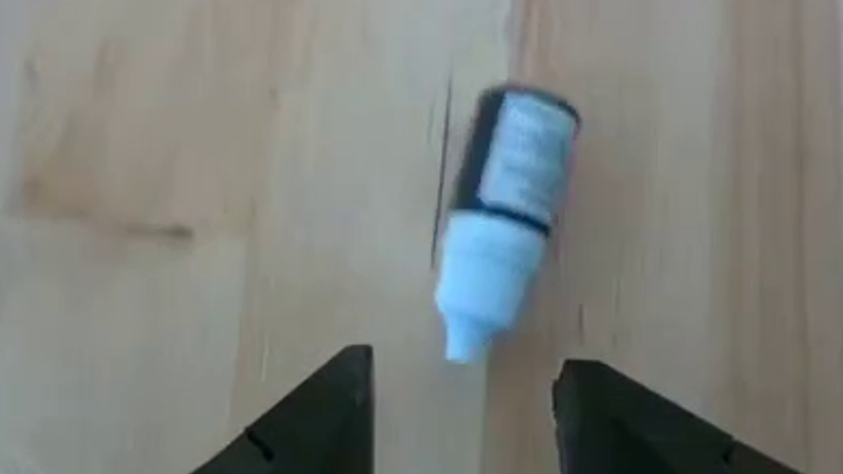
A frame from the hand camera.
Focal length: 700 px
1. In the wrist view, how should the gripper be shifted to sit in line with the small bottle at [512, 184]? Measure in inches. Round it.
Right: 0in, up: 1in
